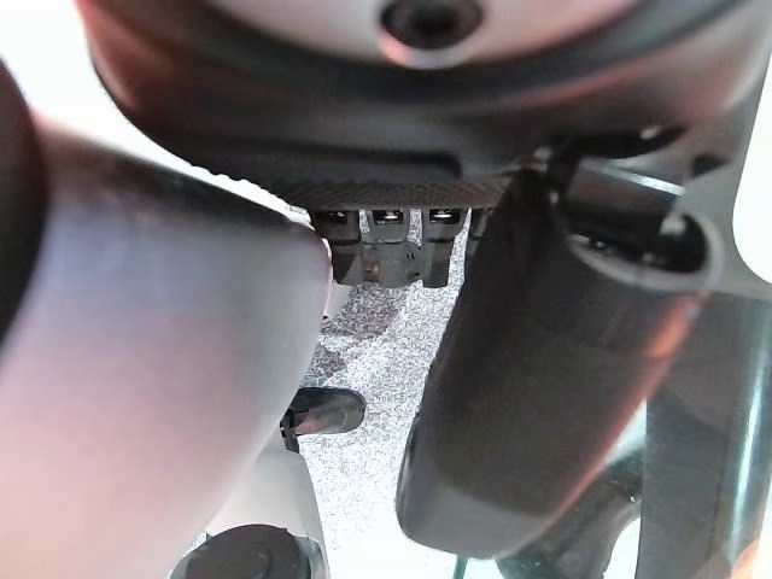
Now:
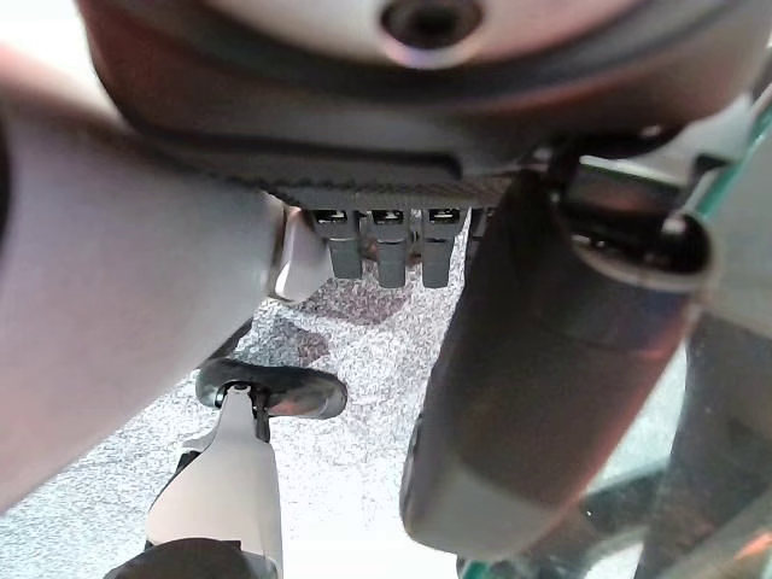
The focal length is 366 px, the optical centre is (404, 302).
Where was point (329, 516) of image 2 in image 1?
[366, 524]
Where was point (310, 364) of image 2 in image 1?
[325, 382]
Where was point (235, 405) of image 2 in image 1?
[265, 427]
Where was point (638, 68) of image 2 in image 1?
on the gripper
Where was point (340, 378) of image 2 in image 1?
[354, 390]
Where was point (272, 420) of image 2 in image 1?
[299, 439]
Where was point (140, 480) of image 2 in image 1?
hidden
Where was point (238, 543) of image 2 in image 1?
[285, 529]
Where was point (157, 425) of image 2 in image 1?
hidden
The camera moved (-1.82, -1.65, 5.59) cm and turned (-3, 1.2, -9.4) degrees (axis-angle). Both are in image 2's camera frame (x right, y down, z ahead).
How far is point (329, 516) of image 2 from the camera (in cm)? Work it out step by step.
Match in image 1: (366, 524)
Lens distortion: small
Corrected for the turn = (366, 524) rotated by (3, -1.2, 9.4) degrees = (326, 490)
Disparity in y = 490 − 516 = -26 px
Pixels from centre = 490 − 302 = 188 px
Depth = (focal length × move down − pixels from centre × move ahead) ÷ disparity = (366 × (-1.65) − 188 × 5.59) ÷ (-26) = (-603.9 − 1050.92) ÷ (-26) = -1654.82 ÷ (-26) = 63.6 cm
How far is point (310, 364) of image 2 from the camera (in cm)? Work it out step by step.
Match in image 1: (325, 382)
Lens distortion: small
Corrected for the turn = (325, 382) rotated by (3, -1.2, 9.4) degrees = (307, 348)
Disparity in y = 348 − 364 = -16 px
Pixels from centre = 348 − 302 = 46 px
Depth = (focal length × move down − pixels from centre × move ahead) ÷ disparity = (366 × (-1.65) − 46 × 5.59) ÷ (-16) = (-603.9 − 257.14) ÷ (-16) = -861.04 ÷ (-16) = 53.8 cm
